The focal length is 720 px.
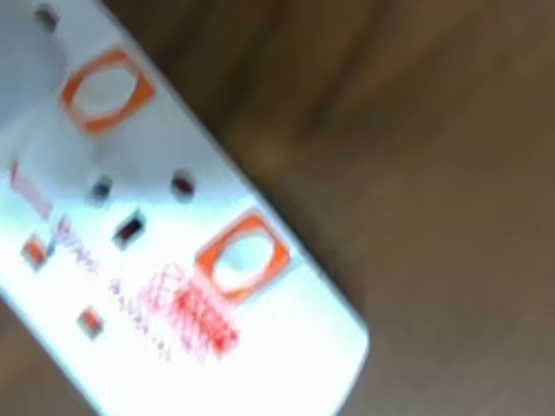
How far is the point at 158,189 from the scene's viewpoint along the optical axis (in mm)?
180

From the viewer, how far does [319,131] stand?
0.675 ft

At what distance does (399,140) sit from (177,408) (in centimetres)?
9.5

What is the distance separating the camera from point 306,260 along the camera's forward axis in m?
0.186

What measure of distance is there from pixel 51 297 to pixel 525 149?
0.442ft

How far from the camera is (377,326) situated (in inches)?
7.98

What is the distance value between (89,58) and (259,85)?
4.8 centimetres

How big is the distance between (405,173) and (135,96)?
0.253 ft

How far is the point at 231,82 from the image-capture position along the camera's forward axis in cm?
20.7

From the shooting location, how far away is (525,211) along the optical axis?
0.671 ft

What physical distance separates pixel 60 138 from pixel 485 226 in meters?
0.117

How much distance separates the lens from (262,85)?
0.678ft

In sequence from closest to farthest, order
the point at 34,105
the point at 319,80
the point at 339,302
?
1. the point at 34,105
2. the point at 339,302
3. the point at 319,80

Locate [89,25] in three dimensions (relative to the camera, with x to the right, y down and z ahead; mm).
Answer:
(-49, -47, 188)

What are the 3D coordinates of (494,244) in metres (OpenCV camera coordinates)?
(0.061, 0.011, 0.204)

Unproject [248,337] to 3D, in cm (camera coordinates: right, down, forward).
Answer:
(-0.7, 3.2, 17.6)

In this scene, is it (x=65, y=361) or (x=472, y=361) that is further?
(x=472, y=361)

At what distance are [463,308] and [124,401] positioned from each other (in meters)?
0.097

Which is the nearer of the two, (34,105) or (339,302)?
(34,105)

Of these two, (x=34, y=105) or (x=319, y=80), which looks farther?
(x=319, y=80)

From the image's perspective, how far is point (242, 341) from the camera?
17.6 cm

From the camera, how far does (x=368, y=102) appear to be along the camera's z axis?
20.6cm

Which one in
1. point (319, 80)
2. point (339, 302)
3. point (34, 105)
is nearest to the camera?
point (34, 105)
